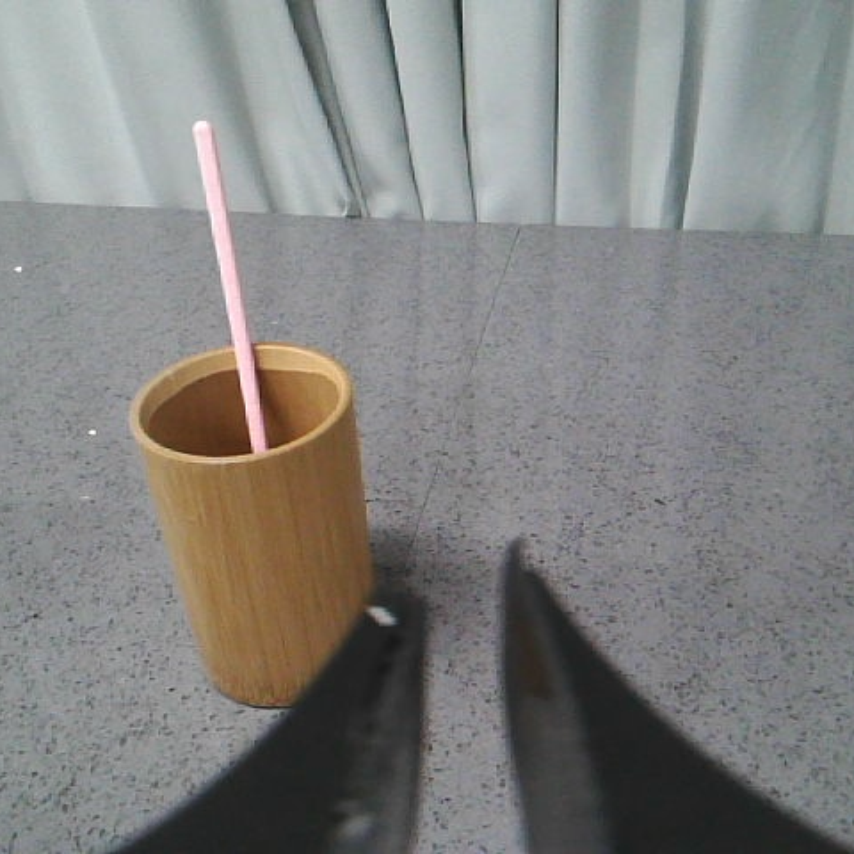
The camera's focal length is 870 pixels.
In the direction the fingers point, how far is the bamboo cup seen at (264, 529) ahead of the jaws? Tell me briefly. 7.1 inches ahead.
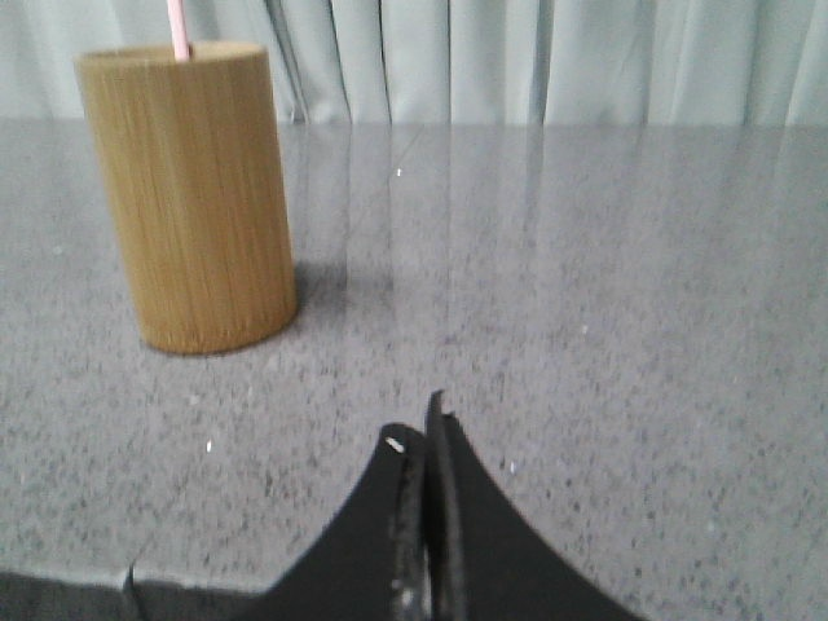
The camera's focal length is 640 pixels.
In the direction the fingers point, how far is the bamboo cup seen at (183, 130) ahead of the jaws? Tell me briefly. 6.6 inches ahead.
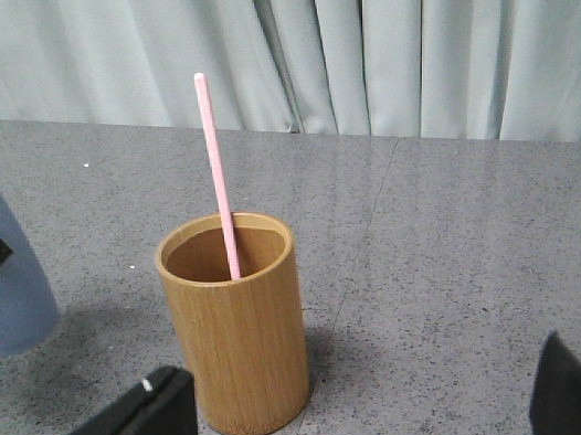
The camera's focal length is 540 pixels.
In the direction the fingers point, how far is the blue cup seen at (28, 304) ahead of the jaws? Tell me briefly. 9.2 inches ahead.
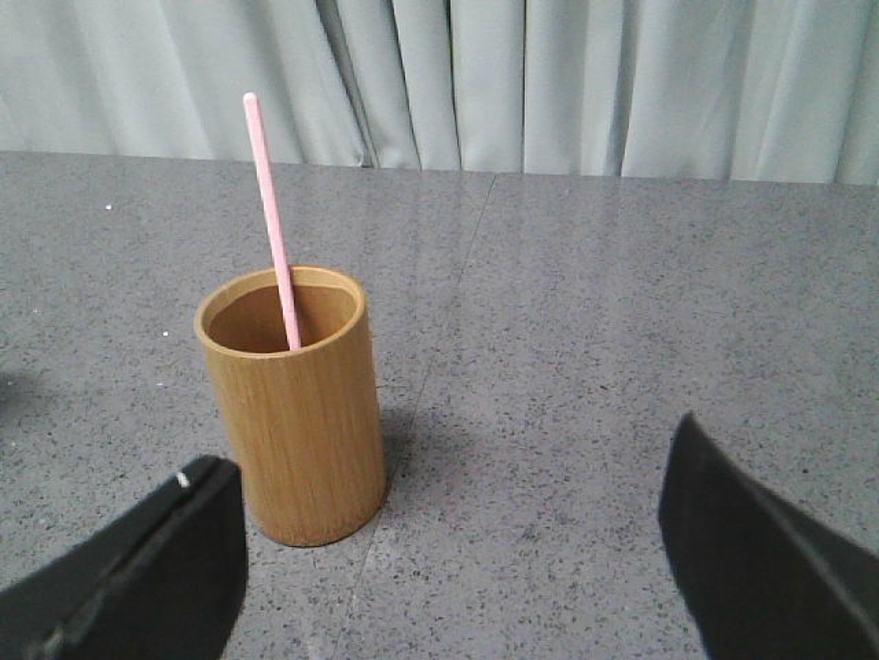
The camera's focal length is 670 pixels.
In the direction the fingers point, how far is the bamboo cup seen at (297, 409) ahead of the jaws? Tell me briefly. 7.1 inches ahead.
